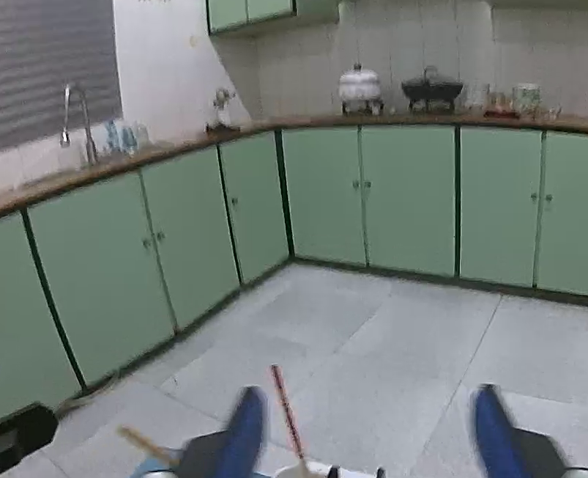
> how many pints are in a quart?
there are 2 pints in a quart.
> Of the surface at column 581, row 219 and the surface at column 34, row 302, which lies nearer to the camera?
the surface at column 34, row 302
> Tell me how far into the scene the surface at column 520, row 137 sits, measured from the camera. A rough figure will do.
1.6 m
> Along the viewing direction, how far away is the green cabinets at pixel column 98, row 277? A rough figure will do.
1.5 m
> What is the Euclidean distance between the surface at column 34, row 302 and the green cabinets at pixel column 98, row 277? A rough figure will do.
0.3 m
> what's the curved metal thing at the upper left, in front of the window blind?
a faucet
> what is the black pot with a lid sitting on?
the countertop
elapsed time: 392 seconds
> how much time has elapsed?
392 seconds have elapsed.
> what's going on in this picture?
it's a slightly blurry view of a kitchen with cupboards along two walls, a countertop with a few items on it, and a pale tiled floor.
